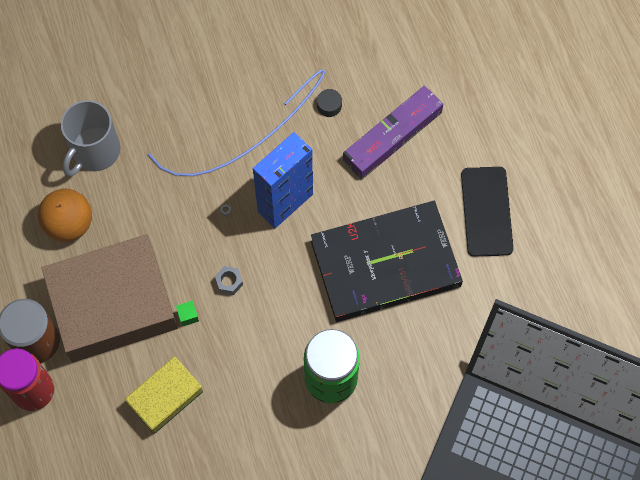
So how far away from us is the box @ (x=108, y=298) in this picture?
Answer:
2.06 m.
what depth is the mug @ (x=86, y=131) at
Answer:
2.22 m.
How far would I have to move to get from point (x=578, y=413) to the jar @ (x=25, y=380) in a straight line?
Answer:
0.82 m.
Quick one: depth of the cap @ (x=329, y=103)?
Answer:
2.22 m.
Is the jar @ (x=25, y=380) less than 3 m out from the lens? (Y/N)
Answer:
Y.
If I'm looking through this camera, how far away is point (x=173, y=379)?
Answer:
2.05 m.
